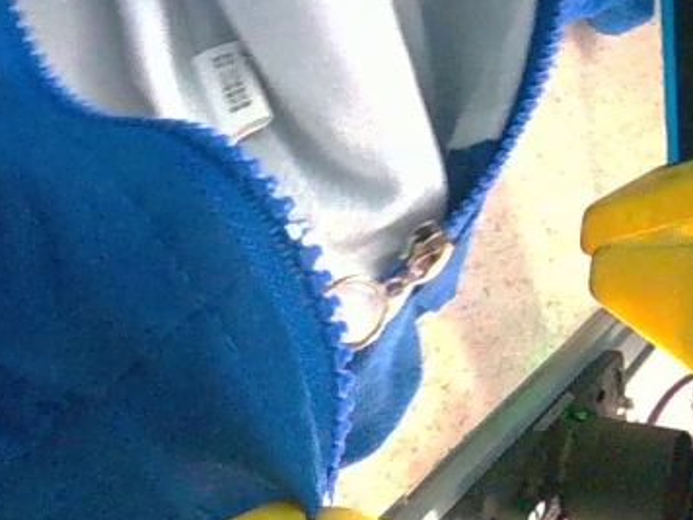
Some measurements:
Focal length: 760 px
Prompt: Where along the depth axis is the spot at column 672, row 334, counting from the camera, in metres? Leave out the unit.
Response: 0.185

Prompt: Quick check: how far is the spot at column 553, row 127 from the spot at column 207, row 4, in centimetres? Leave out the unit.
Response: 27.7

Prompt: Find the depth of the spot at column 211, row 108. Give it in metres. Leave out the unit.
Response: 0.175

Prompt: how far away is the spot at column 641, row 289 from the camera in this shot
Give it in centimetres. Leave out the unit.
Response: 19.1

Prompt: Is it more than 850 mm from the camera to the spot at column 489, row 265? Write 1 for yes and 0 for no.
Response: 0

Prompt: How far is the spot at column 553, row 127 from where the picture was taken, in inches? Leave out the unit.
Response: 16.2

